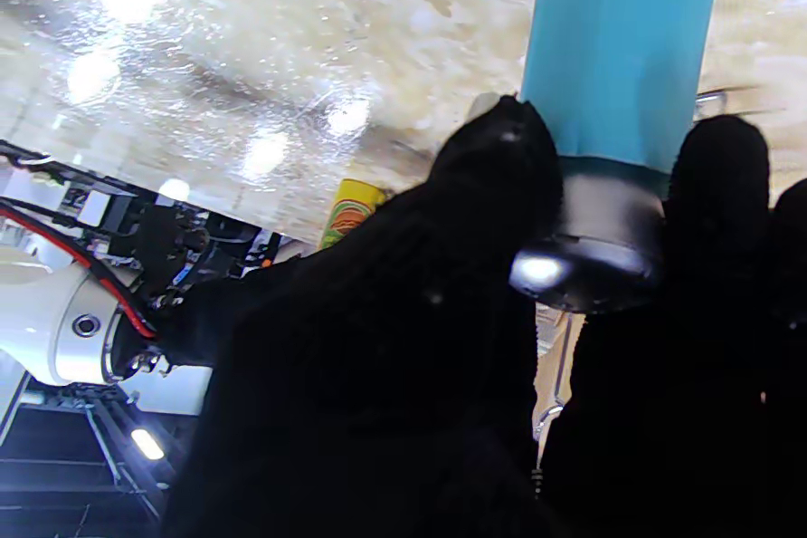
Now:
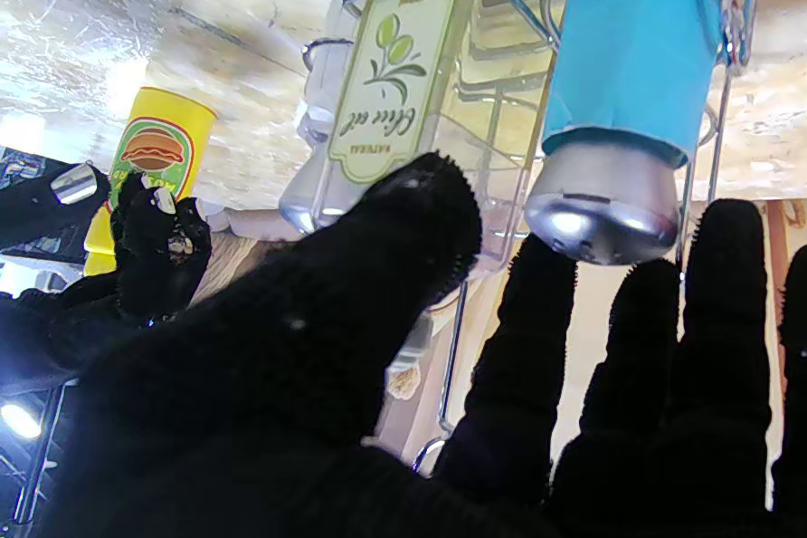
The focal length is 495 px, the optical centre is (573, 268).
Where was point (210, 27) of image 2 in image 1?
[412, 149]
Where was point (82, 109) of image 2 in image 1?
[296, 191]
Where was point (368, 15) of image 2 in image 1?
hidden
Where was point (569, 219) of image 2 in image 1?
moved
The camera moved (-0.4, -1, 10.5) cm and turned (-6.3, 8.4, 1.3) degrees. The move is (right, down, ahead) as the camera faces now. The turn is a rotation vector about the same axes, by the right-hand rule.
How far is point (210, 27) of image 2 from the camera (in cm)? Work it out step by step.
Same point in image 1: (412, 149)
Lens distortion: small
Without the rotation = (412, 149) rotated by (6.3, -8.4, -1.3) degrees = (316, 85)
Disparity in x = 316 − 210 = 106 px
Pixels from centre = 316 − 573 = -257 px
Depth = (focal length × move right − pixels from centre × move ahead) ÷ disparity = (495 × (-0.4) − (-257) × 10.5) ÷ 106 = (-198 − (-2698.5)) ÷ 106 = 2500.5 ÷ 106 = 23.6 cm
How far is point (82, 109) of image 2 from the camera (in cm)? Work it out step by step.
Same point in image 1: (296, 191)
Lens distortion: too large to triangulate
Estimated depth ≈ 40.1 cm
